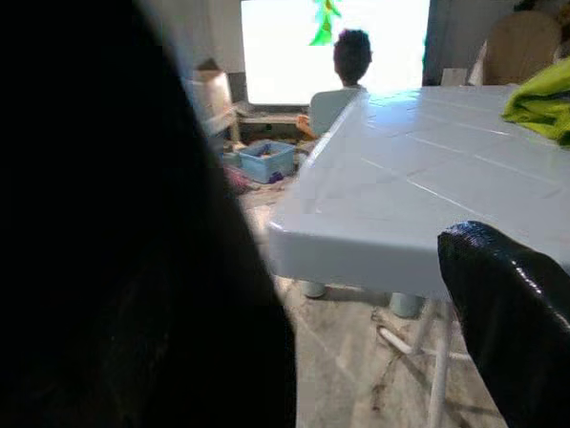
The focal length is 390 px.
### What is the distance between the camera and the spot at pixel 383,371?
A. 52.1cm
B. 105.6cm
B. 105.6cm

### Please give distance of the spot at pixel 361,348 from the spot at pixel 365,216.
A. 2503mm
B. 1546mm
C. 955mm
C. 955mm

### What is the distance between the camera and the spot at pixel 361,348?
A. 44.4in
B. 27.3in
A. 44.4in

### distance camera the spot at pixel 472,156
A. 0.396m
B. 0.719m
A. 0.396m

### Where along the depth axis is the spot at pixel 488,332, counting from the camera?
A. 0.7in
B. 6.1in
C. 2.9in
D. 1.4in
C. 2.9in

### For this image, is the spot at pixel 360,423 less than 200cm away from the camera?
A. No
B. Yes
B. Yes

